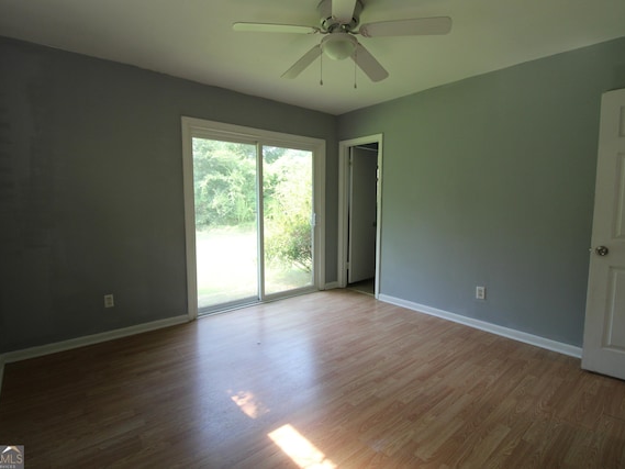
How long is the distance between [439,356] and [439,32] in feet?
7.67

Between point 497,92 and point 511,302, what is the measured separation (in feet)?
6.43

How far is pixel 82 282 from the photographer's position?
2.66 meters

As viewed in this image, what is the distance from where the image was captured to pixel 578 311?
2.60 metres

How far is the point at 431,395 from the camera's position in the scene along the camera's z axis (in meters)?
2.08

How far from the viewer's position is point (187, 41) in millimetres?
2347

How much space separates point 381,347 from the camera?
108 inches

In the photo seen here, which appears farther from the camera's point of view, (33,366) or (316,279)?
(316,279)

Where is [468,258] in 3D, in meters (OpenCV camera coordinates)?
(1.60, 0.25, 3.23)

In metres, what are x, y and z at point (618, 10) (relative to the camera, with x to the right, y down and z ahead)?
(1.94, -1.42, 2.01)

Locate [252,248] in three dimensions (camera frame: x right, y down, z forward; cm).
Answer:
(-74, 17, 379)

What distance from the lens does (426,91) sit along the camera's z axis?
11.2ft

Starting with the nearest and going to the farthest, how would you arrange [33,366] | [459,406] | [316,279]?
1. [459,406]
2. [33,366]
3. [316,279]

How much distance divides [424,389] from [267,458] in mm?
1159

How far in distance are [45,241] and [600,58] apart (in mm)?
4570

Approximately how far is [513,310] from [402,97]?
2.54 m

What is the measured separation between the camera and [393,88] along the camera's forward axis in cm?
338

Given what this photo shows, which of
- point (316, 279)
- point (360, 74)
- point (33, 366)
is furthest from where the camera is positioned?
point (316, 279)

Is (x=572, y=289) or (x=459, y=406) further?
(x=572, y=289)

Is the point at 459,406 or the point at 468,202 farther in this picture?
the point at 468,202

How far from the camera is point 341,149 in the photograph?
448cm

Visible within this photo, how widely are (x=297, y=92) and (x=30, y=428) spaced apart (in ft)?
11.6

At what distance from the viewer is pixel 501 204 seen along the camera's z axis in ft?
9.75
